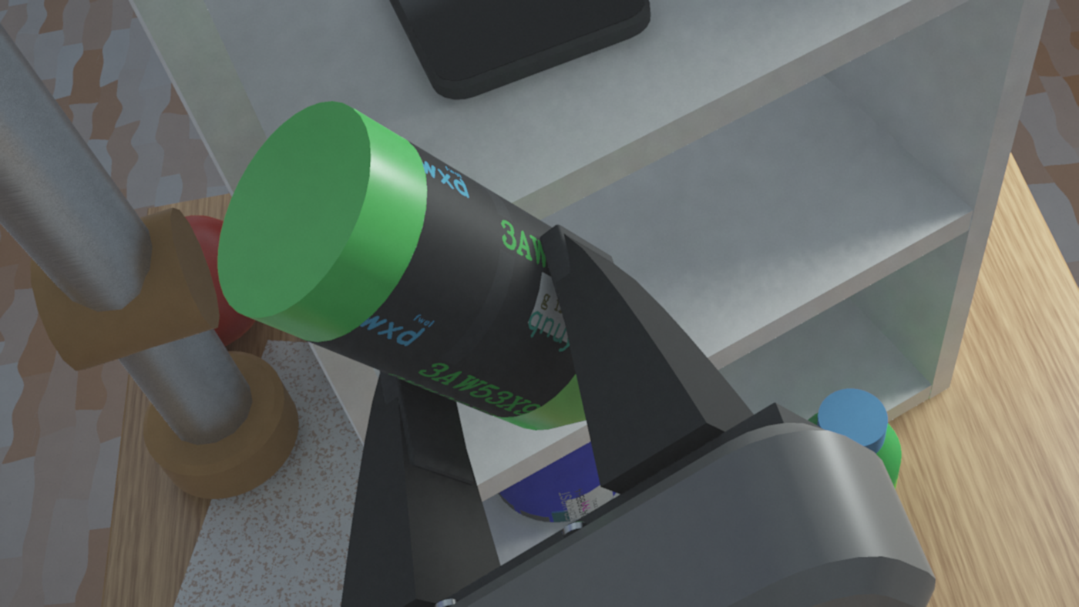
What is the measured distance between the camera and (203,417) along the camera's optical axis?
0.62 metres

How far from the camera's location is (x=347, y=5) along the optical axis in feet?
1.39

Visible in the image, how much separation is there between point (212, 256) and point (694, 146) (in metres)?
0.29

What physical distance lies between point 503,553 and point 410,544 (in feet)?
1.17

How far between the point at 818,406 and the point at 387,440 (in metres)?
0.40

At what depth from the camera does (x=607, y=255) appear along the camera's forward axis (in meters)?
0.27

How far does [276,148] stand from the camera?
0.25 m

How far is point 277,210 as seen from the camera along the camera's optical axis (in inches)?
9.46

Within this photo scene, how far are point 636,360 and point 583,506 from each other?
0.37 m

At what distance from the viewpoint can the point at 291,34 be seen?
0.42m

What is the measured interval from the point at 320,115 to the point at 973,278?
39.9 centimetres

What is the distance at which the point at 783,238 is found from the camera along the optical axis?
512 mm

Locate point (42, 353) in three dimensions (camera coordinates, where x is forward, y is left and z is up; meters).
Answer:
(1.901, 0.802, -0.080)

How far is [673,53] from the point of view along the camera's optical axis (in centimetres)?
38.6

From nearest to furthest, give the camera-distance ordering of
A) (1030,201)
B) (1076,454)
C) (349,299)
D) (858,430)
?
(349,299)
(858,430)
(1076,454)
(1030,201)

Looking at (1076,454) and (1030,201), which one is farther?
(1030,201)

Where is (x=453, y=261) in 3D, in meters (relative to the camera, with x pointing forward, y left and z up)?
(0.238, 0.017, 0.008)

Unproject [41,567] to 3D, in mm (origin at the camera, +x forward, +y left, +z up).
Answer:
(1667, 704, -373)

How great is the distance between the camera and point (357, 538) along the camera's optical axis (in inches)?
10.31

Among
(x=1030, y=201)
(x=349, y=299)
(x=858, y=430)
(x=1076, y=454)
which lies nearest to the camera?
(x=349, y=299)

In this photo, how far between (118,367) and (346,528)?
1.35 m

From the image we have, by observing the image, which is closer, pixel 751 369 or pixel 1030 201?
pixel 751 369

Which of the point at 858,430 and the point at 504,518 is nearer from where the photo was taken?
the point at 858,430
